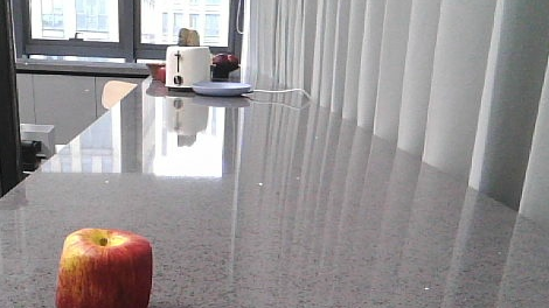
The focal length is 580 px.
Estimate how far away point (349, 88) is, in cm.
154.2
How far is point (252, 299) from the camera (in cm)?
46.7
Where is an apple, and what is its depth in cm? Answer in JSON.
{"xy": [106, 280], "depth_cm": 37.8}
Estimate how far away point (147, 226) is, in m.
0.645
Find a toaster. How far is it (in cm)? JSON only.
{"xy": [188, 64], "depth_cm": 219.4}
